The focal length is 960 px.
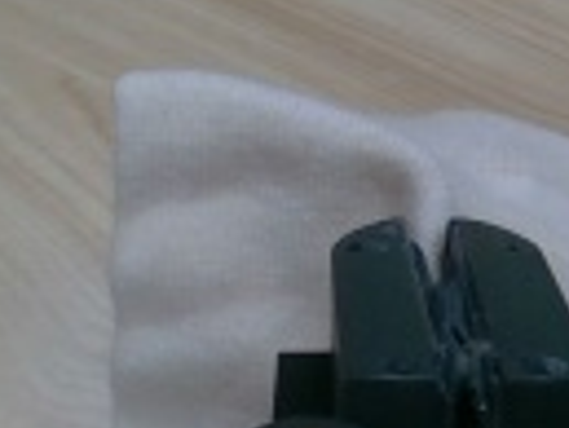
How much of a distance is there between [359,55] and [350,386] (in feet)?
0.48

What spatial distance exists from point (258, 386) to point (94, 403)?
6.6 cm

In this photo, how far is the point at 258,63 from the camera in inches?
8.47

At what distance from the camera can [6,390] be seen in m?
0.17

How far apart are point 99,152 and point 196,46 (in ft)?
0.11

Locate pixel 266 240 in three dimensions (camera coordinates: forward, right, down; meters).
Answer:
(0.115, -0.002, 0.003)

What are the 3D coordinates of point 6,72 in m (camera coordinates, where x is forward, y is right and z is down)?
(0.220, -0.061, -0.031)

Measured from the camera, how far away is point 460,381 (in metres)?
0.08

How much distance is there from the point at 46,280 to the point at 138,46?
0.205ft

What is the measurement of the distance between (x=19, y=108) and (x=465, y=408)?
15.6cm

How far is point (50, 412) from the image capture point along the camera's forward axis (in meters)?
0.17

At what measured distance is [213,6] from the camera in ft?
0.74

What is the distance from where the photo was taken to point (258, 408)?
0.11 meters

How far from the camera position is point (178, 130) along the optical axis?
12.3 cm

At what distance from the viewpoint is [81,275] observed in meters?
0.19

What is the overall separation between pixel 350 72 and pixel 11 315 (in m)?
0.09

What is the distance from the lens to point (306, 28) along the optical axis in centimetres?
22.0

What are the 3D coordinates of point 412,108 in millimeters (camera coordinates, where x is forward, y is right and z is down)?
(204, 28, -22)
